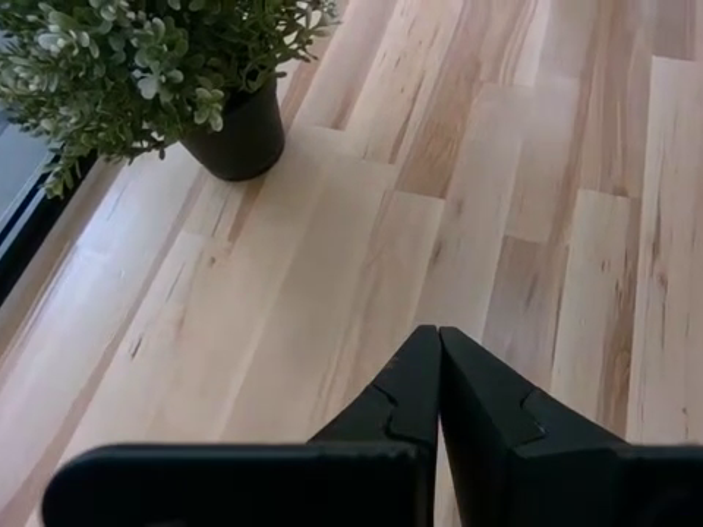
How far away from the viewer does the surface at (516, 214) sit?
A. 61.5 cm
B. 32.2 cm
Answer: B.
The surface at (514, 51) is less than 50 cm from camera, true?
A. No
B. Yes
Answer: B.
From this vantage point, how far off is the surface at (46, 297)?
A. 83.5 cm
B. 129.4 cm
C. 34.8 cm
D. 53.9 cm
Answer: C.
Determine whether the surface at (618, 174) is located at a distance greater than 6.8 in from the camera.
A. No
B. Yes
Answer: B.
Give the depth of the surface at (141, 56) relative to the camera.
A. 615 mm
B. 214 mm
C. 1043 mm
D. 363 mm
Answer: B.
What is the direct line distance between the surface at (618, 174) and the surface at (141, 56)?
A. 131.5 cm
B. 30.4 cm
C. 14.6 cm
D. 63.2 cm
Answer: B.
